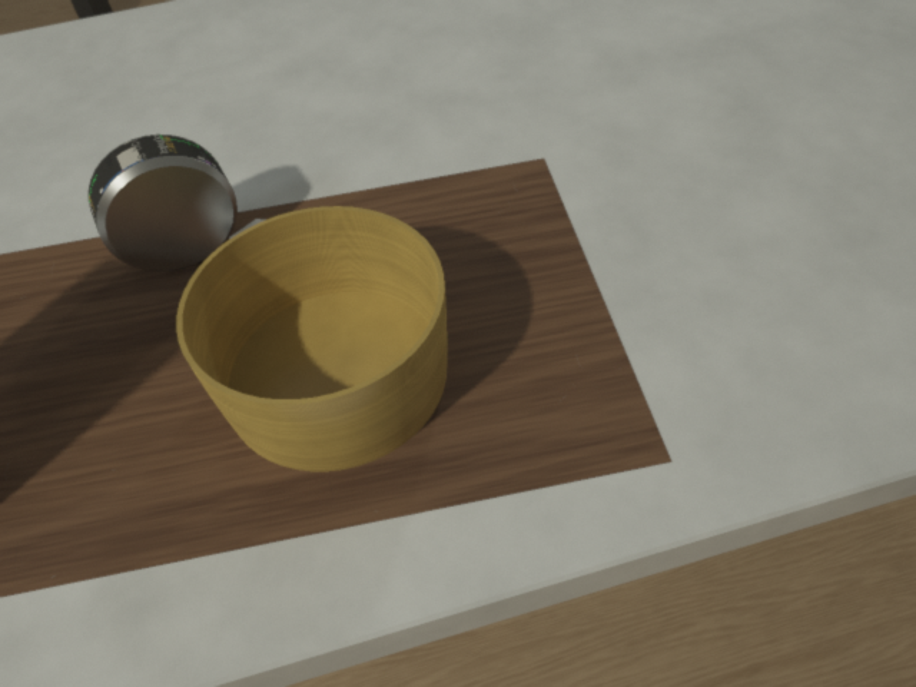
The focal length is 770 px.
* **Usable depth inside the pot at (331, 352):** 63 mm
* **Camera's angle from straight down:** 40°
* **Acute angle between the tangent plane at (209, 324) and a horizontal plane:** 86°
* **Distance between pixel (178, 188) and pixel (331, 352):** 139 mm
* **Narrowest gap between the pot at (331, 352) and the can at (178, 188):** 66 mm
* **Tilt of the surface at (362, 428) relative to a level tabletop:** 86°
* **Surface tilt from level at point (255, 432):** 85°
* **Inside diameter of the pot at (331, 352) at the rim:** 132 mm
